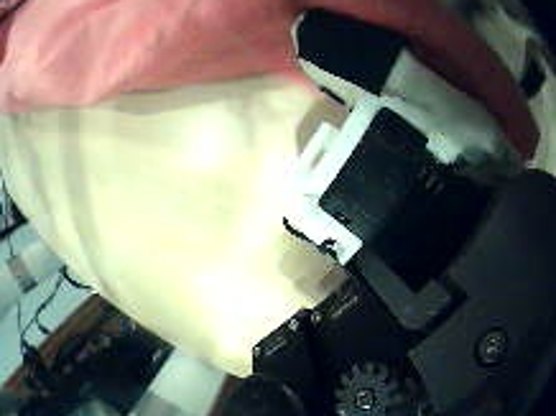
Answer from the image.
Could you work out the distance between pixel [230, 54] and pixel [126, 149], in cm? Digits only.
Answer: 8.3
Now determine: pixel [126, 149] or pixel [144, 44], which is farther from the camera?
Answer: pixel [126, 149]
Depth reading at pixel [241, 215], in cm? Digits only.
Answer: 9.6
